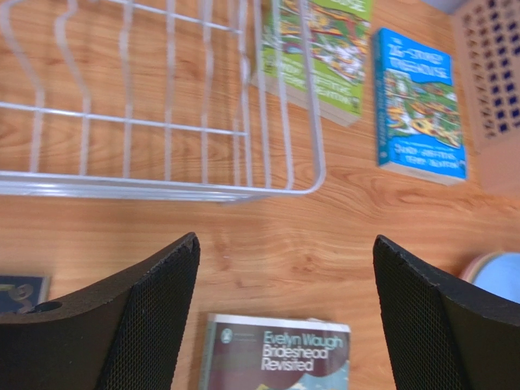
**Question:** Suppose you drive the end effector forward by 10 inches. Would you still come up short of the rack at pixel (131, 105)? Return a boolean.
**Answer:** false

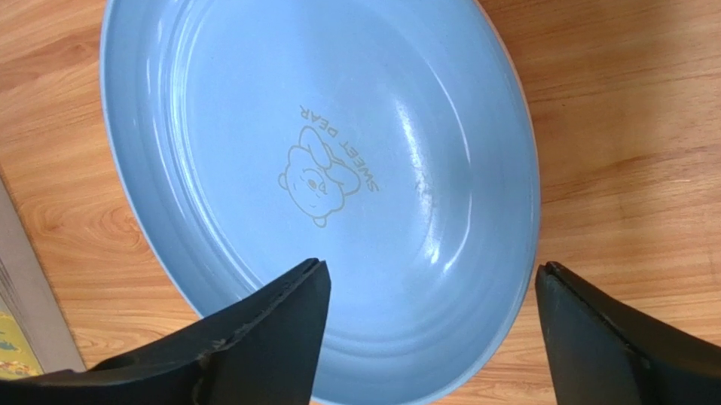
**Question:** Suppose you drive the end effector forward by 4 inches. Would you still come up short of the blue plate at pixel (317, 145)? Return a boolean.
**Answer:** false

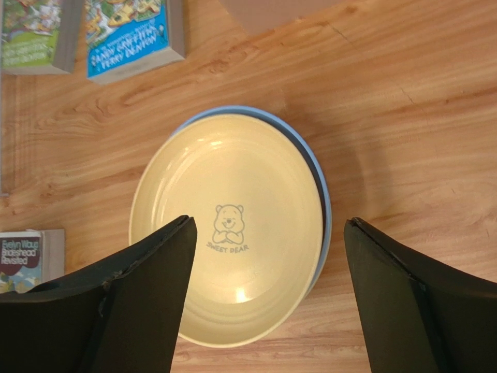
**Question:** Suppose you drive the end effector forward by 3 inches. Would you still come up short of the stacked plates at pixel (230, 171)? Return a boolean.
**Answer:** true

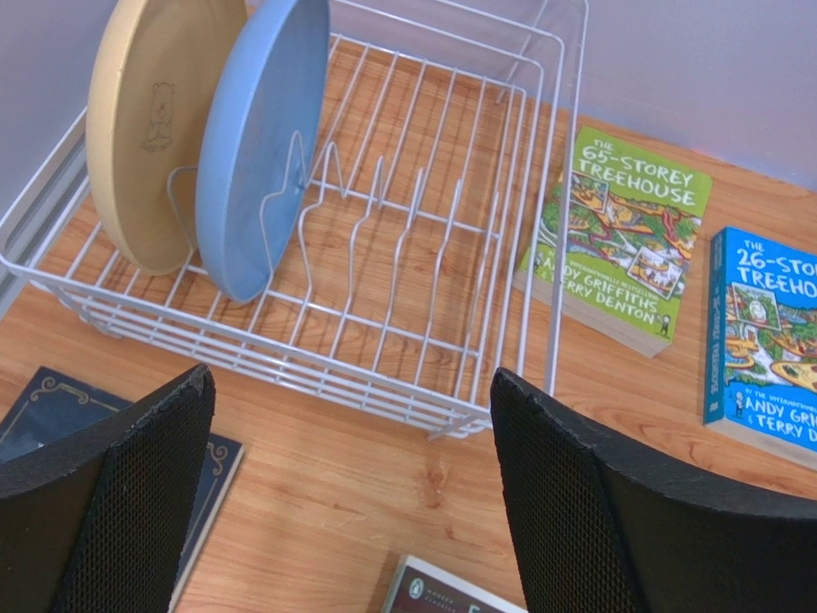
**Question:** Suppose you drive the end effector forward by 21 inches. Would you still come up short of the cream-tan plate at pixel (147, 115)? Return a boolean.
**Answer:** false

